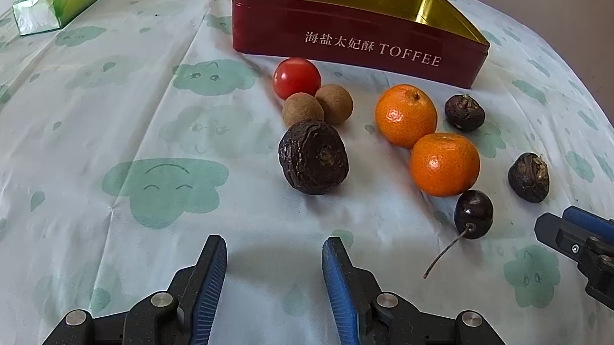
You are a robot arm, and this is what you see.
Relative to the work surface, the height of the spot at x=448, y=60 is 2.4 cm.
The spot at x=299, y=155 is 2.4 cm above the work surface.
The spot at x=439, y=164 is 2.8 cm above the work surface.
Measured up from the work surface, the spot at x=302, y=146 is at 2.7 cm.
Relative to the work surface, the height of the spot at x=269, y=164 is 0.0 cm.
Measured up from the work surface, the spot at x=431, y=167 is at 2.4 cm.
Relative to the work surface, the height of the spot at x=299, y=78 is 2.2 cm.
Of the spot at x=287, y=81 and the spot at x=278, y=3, the spot at x=287, y=81 is lower.
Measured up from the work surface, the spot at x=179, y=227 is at 0.0 cm.
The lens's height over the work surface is 12.9 cm.
